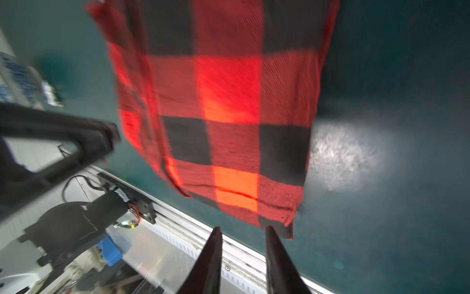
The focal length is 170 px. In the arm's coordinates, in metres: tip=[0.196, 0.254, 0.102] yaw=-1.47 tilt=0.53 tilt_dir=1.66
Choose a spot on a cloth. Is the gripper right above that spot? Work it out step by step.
Cloth: at (217, 64)
Going straight down, the gripper lands at: (271, 176)
Gap right in the picture: about -0.042 m
Gap up in the picture: about 0.082 m
Picture right, in the arm's axes = (cos(yaw), sin(yaw)) = (cos(-1.47), sin(-1.47)) = (0.101, -0.995)
Picture up, in the arm's axes = (-sin(yaw), cos(yaw)) = (0.995, 0.101)
Move = gap right * picture right + gap up * picture up = -0.042 * (0.101, -0.995) + 0.082 * (0.995, 0.101) = (0.077, 0.050) m
Target = tip + move = (0.196, 0.254) + (0.077, 0.050) = (0.273, 0.304) m
Distance to move = sqrt(0.077^2 + 0.050^2) = 0.092 m
Lined up (within 0.02 m)? 0.092 >= 0.02, so no
